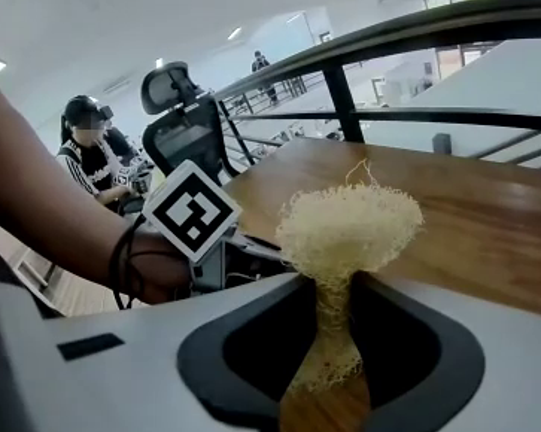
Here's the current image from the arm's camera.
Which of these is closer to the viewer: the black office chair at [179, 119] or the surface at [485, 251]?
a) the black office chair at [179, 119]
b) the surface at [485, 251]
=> b
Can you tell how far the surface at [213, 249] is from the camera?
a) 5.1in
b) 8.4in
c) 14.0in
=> b
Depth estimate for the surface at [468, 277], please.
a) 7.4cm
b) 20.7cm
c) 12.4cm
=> b
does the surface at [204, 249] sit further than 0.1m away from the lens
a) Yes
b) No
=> a
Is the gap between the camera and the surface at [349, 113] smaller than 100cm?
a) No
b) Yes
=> b
